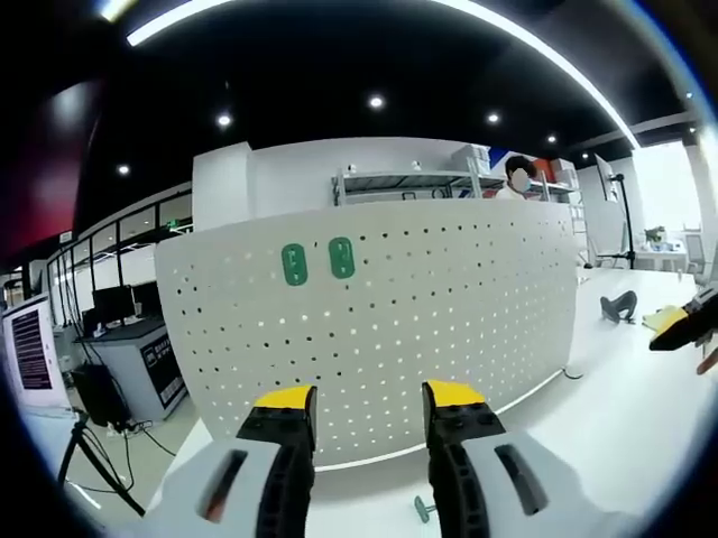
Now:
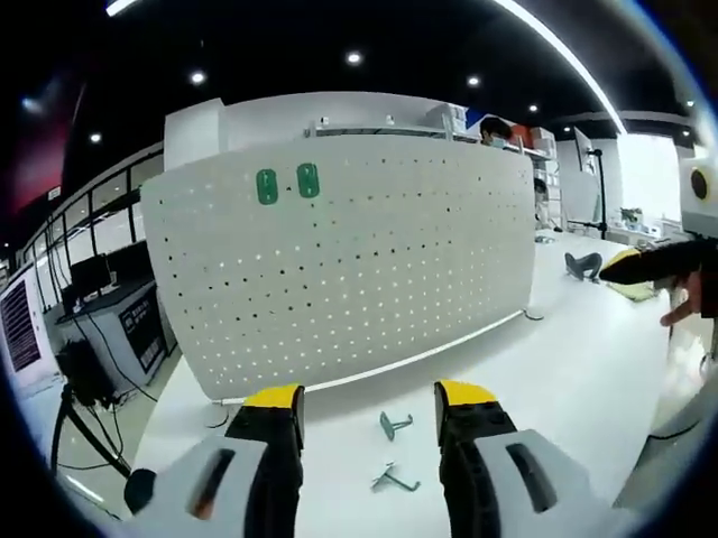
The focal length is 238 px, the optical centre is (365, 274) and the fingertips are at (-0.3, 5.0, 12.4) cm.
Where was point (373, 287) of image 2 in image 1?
[411, 355]
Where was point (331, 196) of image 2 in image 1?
[365, 272]
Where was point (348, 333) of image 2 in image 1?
[383, 403]
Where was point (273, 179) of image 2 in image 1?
[301, 257]
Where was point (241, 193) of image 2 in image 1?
[265, 270]
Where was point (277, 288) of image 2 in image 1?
[304, 355]
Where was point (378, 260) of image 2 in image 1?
[417, 327]
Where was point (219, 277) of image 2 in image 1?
[239, 339]
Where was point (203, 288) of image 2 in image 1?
[221, 349]
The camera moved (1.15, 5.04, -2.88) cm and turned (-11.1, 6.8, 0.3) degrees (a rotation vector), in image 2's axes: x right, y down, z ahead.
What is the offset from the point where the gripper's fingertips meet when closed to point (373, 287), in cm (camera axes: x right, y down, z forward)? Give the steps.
Match in image 1: (411, 355)
Lens distortion: too large to triangulate
Depth by eye ≈ 33.9 cm
Right of the camera = (x − centre x) × depth / focal length = (373 − 365) × 33.9 / 238 = 1.1 cm
Down from the camera = (y − centre y) × depth / focal length = (287 − 274) × 33.9 / 238 = 1.9 cm
From the fingertips = (right, down, depth) − fingertips = (1.1, 1.9, 33.9) − (-0.3, 5.0, 12.4) = (1.4, -3.1, 21.5) cm
If I closed now, would that point be between the fingertips? no
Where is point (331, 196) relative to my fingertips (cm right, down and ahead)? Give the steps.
Match in image 1: (365, 272)
Lens distortion: too large to triangulate
Depth by eye ≈ 28.9 cm
Right of the camera ≈ -4.3 cm
Down from the camera ≈ -9.9 cm
From the fingertips = (right, down, depth) − fingertips = (-4.3, -9.9, 28.9) − (-0.3, 5.0, 12.4) = (-4.0, -14.9, 16.5) cm
If I closed now, would that point be between the fingertips? no
